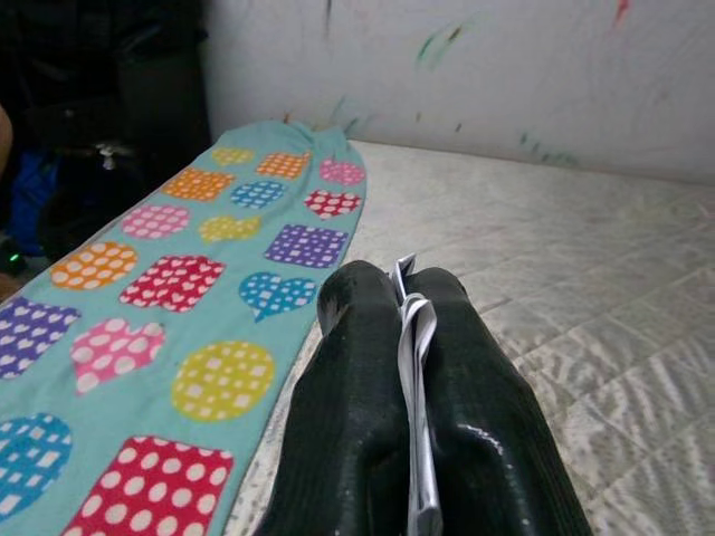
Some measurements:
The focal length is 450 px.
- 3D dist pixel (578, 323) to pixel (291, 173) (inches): 27.4
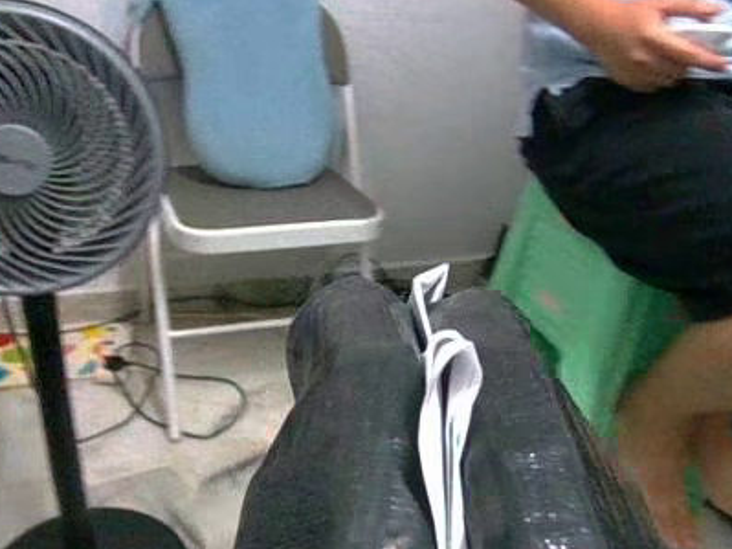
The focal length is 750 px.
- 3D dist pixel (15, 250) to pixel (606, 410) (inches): 29.0
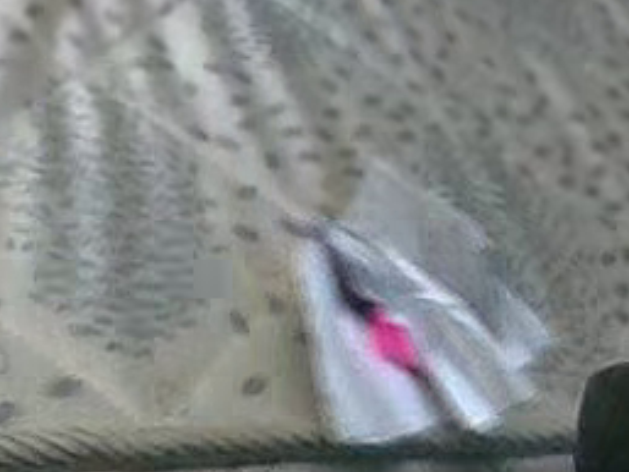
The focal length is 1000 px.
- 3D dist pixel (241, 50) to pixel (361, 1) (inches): 3.0
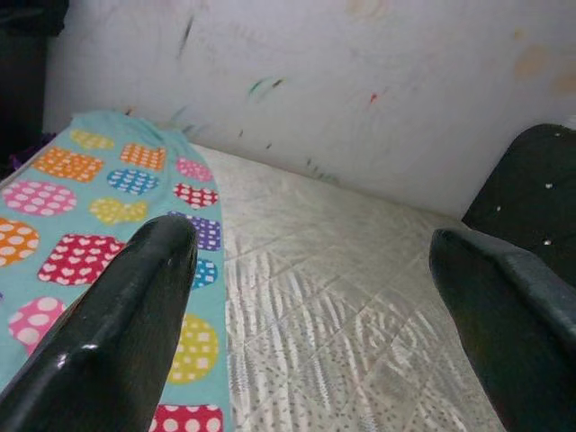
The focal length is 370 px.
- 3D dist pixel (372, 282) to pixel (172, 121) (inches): 35.0
